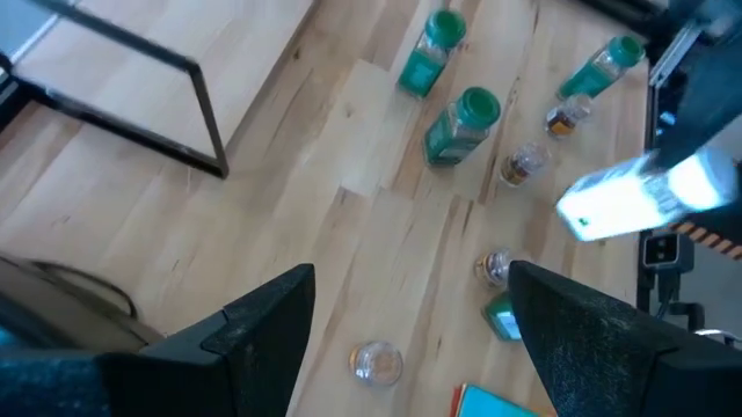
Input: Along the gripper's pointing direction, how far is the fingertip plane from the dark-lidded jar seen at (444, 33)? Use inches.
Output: Looks like 13.5 inches.
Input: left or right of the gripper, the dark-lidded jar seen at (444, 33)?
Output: Easy: right.
